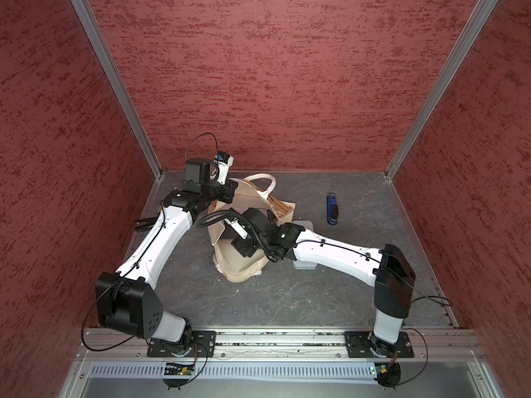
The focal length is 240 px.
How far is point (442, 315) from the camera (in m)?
0.838
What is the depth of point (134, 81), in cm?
91.2
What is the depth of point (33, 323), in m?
0.593
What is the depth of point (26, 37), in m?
0.571
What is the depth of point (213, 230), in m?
0.879
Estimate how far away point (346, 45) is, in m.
0.809
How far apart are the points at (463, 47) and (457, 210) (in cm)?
54.4
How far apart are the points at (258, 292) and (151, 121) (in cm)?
82.8
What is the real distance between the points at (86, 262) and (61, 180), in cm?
27.1
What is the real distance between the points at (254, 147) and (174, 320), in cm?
78.1
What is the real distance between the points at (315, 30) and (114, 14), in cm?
62.7
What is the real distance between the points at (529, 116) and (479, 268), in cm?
45.1
